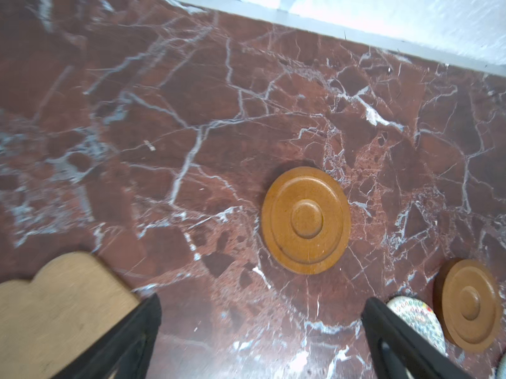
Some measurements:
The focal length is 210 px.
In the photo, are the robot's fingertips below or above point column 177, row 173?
The robot's fingertips appear below point column 177, row 173 in the photo.
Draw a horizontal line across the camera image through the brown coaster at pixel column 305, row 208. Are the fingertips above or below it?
The fingertips appear below the brown coaster at pixel column 305, row 208 in the camera image.
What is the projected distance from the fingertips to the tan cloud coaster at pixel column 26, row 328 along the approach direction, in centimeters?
Still 4.3 cm.
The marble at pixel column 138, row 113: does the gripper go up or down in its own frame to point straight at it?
To aim directly at the marble at pixel column 138, row 113, the end effector must shift, in its own frame, up.
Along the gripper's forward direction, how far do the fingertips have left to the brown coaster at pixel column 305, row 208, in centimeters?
Estimated 14.4 cm.
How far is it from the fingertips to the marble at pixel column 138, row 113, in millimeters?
207 mm, roughly.
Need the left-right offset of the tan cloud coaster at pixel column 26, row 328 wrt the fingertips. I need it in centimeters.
About 18.0 cm to the left.
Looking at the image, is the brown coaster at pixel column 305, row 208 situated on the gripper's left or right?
The answer is right.
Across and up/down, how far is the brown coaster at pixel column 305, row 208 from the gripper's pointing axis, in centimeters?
Move the gripper 5.2 cm to the right and 3.9 cm down.
